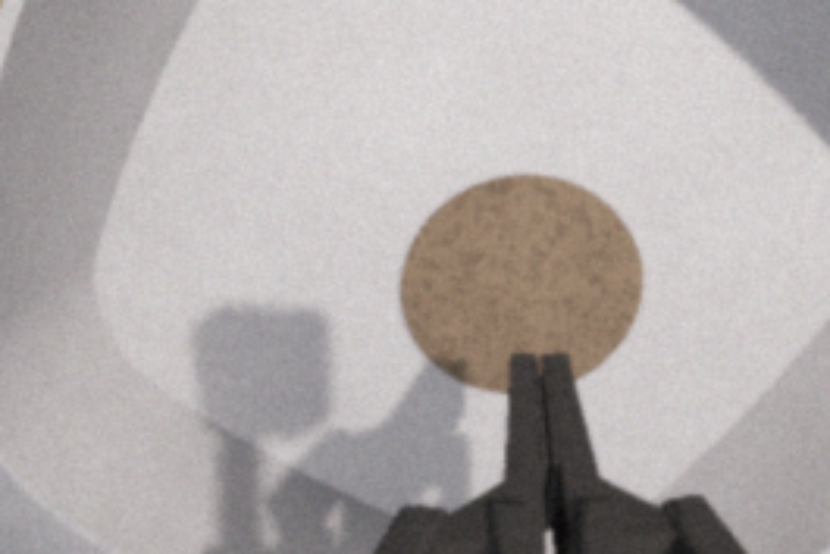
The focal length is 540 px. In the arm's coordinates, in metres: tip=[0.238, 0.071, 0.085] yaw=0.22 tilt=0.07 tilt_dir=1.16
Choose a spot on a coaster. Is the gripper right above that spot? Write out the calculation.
Coaster: at (521, 280)
Going straight down, the gripper lands at: (515, 272)
Error right in the picture: about 0.002 m
Error up in the picture: about -0.003 m
Picture right, in the arm's axes = (cos(yaw), sin(yaw)) = (cos(0.22), sin(0.22)) = (0.976, 0.218)
Picture up, in the arm's axes = (-sin(yaw), cos(yaw)) = (-0.218, 0.976)
Move = error right * picture right + error up * picture up = 0.002 * (0.976, 0.218) + (-0.003) * (-0.218, 0.976) = (0.003, -0.002) m
Target = tip + move = (0.238, 0.071) + (0.003, -0.002) = (0.241, 0.069) m
Distance to move = sqrt(0.003^2 + (-0.002)^2) = 0.004 m
Lined up (within 0.02 m)? 0.004 < 0.02, so yes
